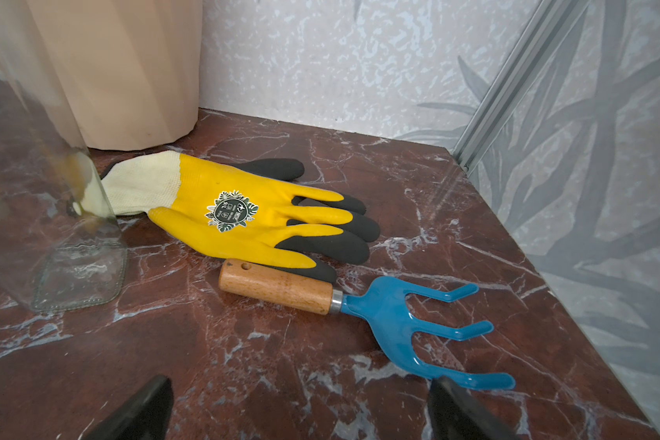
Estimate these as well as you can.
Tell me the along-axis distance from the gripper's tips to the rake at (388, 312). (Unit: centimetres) 9.0 cm.
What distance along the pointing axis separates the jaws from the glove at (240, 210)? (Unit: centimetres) 15.3 cm.
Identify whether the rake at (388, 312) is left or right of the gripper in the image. Right.
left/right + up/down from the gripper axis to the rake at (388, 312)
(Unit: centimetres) Right 6.5 cm, down 4.7 cm.
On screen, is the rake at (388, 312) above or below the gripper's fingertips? Above.
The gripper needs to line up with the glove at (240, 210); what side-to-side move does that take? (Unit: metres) Left 0.053 m.
